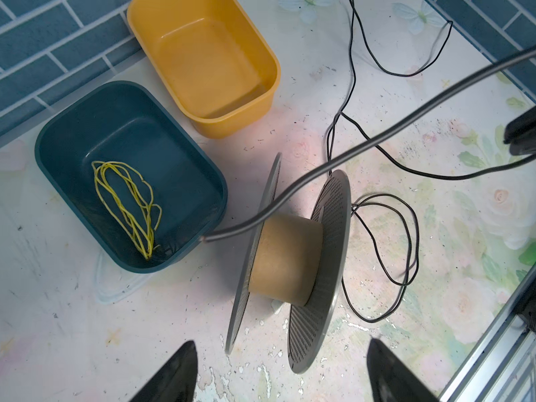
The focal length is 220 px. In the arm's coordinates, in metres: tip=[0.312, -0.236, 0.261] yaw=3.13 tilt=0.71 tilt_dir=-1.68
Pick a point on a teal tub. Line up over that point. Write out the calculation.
Teal tub: pixel (42, 146)
Going straight down, the gripper lands at: (264, 299)
Offset right in the image ≈ -0.293 m
Offset up in the image ≈ 0.187 m
Image right, in the arm's axes = (cos(yaw), sin(yaw)) = (cos(3.13), sin(3.13)) = (-1.000, 0.012)
Image up, in the arm's axes = (-sin(yaw), cos(yaw)) = (-0.012, -1.000)
Move = offset right * image right + offset up * image up = -0.293 * (-1.000, 0.012) + 0.187 * (-0.012, -1.000) = (0.291, -0.191) m
Goal = tip + move = (0.312, -0.236) + (0.291, -0.191) = (0.603, -0.427) m
Length of the move = sqrt(0.291^2 + (-0.191)^2) = 0.348 m
Lined up to begin with (within 0.02 m)? 0.348 >= 0.02, so no
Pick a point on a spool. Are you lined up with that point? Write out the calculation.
Spool: pixel (286, 257)
Going straight down, the gripper lands at: (264, 299)
Offset right in the image ≈ 0.016 m
Offset up in the image ≈ 0.043 m
Image right, in the arm's axes = (cos(yaw), sin(yaw)) = (cos(3.13), sin(3.13)) = (-1.000, 0.012)
Image up, in the arm's axes = (-sin(yaw), cos(yaw)) = (-0.012, -1.000)
Move = offset right * image right + offset up * image up = 0.016 * (-1.000, 0.012) + 0.043 * (-0.012, -1.000) = (-0.017, -0.043) m
Goal = tip + move = (0.312, -0.236) + (-0.017, -0.043) = (0.295, -0.279) m
Length of the move = sqrt((-0.017)^2 + (-0.043)^2) = 0.046 m
Lined up (within 0.02 m)? 0.046 >= 0.02, so no
